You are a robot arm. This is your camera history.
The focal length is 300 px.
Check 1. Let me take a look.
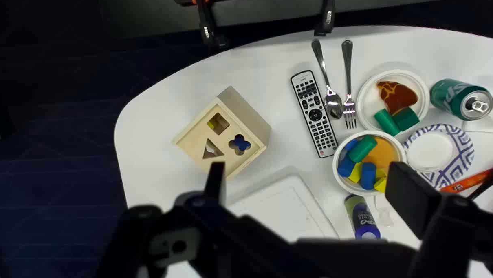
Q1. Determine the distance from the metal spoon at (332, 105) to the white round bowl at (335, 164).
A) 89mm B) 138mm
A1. B

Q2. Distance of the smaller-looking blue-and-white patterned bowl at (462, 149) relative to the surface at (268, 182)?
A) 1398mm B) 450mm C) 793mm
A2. B

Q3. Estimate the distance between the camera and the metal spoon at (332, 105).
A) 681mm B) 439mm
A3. A

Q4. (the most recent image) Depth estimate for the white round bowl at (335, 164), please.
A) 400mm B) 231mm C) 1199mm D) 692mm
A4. D

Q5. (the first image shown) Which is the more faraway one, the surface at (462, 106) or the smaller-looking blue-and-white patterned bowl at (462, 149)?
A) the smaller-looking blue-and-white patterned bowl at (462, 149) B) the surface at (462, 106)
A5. A

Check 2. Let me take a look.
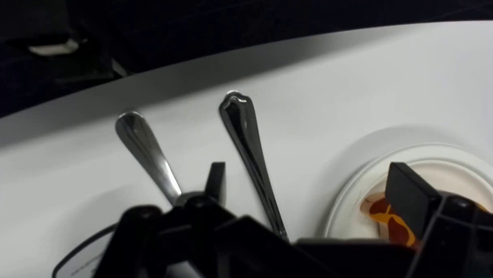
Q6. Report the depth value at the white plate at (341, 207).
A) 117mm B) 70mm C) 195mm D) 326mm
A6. C

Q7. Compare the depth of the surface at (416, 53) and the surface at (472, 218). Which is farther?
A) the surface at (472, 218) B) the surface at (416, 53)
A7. B

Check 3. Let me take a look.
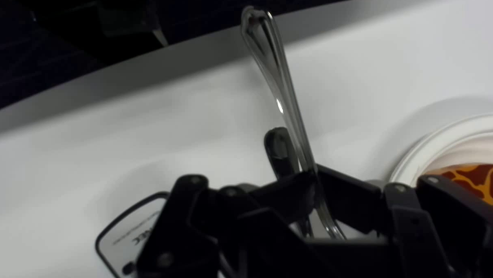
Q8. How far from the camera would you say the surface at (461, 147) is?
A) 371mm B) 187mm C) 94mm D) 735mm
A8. B

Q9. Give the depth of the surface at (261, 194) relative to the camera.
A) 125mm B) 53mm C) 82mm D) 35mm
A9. A

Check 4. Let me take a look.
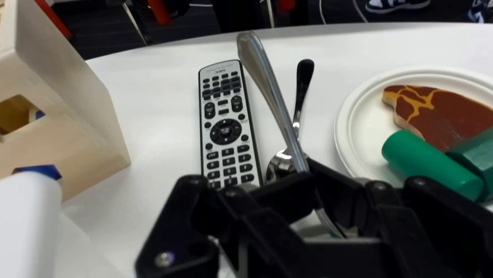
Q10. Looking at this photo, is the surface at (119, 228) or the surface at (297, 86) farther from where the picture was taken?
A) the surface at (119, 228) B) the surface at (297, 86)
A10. B

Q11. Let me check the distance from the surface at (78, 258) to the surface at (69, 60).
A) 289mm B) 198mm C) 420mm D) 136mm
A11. B

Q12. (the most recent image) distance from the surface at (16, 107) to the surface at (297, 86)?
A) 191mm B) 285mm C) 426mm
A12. B

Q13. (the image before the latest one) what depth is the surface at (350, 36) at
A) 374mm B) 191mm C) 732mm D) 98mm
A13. B

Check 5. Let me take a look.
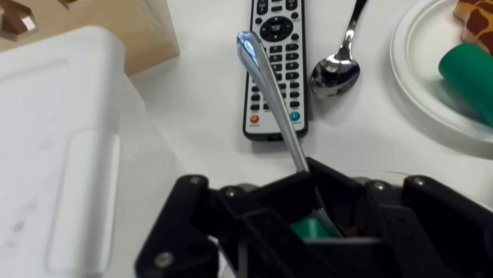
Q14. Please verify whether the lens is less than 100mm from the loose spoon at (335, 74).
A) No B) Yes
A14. A

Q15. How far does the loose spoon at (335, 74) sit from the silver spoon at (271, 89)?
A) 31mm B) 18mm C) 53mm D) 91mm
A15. D

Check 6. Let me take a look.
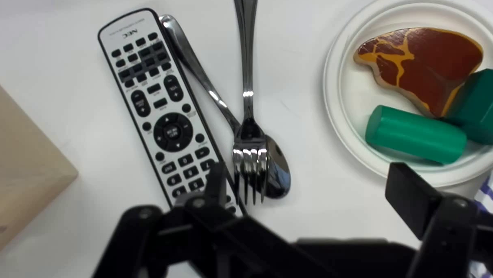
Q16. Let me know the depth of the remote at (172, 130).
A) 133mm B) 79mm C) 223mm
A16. C

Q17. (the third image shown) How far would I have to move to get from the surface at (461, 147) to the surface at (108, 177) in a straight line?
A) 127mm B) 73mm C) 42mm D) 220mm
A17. D

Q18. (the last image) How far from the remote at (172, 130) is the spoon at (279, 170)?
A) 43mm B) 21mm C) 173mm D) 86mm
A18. D

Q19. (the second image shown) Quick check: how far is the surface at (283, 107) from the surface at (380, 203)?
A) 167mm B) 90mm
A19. B

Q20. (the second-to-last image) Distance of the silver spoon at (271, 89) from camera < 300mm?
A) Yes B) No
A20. A

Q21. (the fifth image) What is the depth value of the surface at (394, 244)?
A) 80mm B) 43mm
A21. A

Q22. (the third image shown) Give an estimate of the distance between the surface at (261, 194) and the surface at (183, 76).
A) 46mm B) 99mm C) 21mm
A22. B

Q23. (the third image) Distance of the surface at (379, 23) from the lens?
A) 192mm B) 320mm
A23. A

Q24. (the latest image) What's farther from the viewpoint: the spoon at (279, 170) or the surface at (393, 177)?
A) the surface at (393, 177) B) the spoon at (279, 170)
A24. B

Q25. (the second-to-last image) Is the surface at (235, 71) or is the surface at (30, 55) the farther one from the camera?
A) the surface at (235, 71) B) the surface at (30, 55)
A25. A

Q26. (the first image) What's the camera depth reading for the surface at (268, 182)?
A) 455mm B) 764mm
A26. B

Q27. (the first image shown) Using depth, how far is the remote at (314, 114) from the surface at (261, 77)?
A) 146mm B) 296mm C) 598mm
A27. A

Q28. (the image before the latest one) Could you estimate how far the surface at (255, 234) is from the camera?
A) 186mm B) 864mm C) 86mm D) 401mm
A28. C

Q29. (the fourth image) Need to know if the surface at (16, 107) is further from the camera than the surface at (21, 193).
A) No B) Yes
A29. B

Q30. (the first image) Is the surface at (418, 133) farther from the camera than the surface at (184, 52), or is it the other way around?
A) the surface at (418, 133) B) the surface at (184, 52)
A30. B

